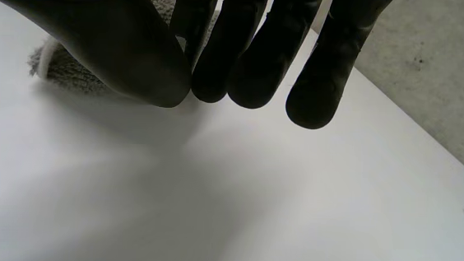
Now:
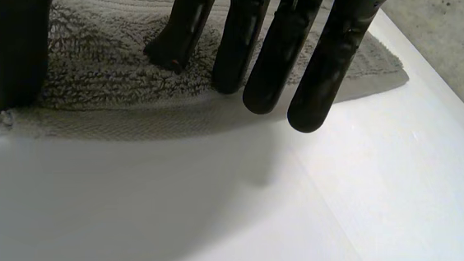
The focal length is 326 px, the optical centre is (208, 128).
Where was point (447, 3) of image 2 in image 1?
[420, 60]
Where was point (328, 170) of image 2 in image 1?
out of view
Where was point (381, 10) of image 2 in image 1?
[356, 69]
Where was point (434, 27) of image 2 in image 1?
[412, 84]
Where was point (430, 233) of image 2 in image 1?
out of view
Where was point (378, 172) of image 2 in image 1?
out of view
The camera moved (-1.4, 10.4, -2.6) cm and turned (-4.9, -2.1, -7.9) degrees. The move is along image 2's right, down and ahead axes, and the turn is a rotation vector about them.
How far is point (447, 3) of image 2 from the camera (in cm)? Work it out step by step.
Same point in image 1: (420, 60)
Lens distortion: small
With the camera's turn undone = (420, 60) rotated by (4.9, 2.1, 7.9) degrees = (451, 61)
Disparity in y = 61 - 3 = 58 px
Pixels from centre = 61 - 128 = -67 px
Depth = (focal length * move down - pixels from centre * move ahead) / disparity = (326 * 10.4 - (-67) * (-2.6)) / 58 = (3390.4 - 174.2) / 58 = 3216.2 / 58 = 55.5 cm
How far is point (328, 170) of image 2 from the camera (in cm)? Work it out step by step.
Same point in image 1: out of view, so can't triangulate
Estimated depth ≈ 17.8 cm
